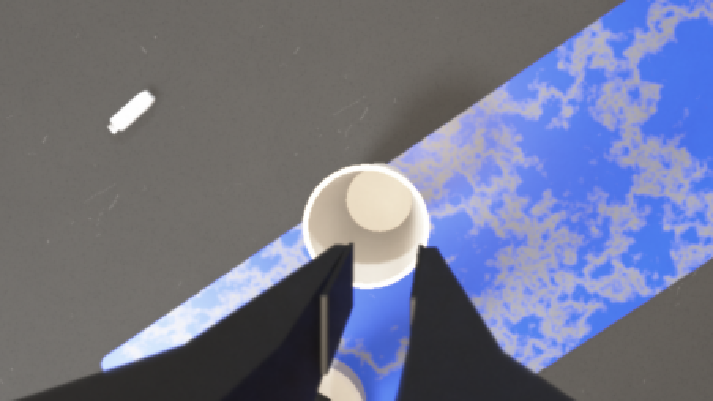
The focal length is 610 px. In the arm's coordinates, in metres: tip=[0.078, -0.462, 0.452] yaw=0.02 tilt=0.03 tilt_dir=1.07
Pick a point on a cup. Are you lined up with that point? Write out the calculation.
Cup: at (369, 221)
Spot straight below the gripper: (425, 125)
Error right in the image: about -0.046 m
Error up in the image: about -0.083 m
Image right, in the arm's axes = (cos(yaw), sin(yaw)) = (cos(0.02), sin(0.02)) = (1.000, 0.020)
Image up, in the arm's axes = (-sin(yaw), cos(yaw)) = (-0.020, 1.000)
Move = error right * image right + error up * image up = -0.046 * (1.000, 0.020) + (-0.083) * (-0.020, 1.000) = (-0.044, -0.084) m
New position = tip + move = (0.078, -0.462) + (-0.044, -0.084) = (0.034, -0.546) m
Length of the move = sqrt((-0.044)^2 + (-0.084)^2) = 0.095 m
Lined up (within 0.02 m)? 0.095 >= 0.02, so no
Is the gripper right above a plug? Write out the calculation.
Plug: at (131, 111)
Spot straight below the gripper: (425, 125)
Error right in the image: about -0.244 m
Error up in the image: about 0.008 m
Image right, in the arm's axes = (cos(yaw), sin(yaw)) = (cos(0.02), sin(0.02)) = (1.000, 0.020)
Image up, in the arm's axes = (-sin(yaw), cos(yaw)) = (-0.020, 1.000)
Move = error right * image right + error up * image up = -0.244 * (1.000, 0.020) + 0.008 * (-0.020, 1.000) = (-0.244, 0.003) m
New position = tip + move = (0.078, -0.462) + (-0.244, 0.003) = (-0.166, -0.459) m
Length of the move = sqrt((-0.244)^2 + 0.003^2) = 0.244 m
Lined up (within 0.02 m)? 0.244 >= 0.02, so no
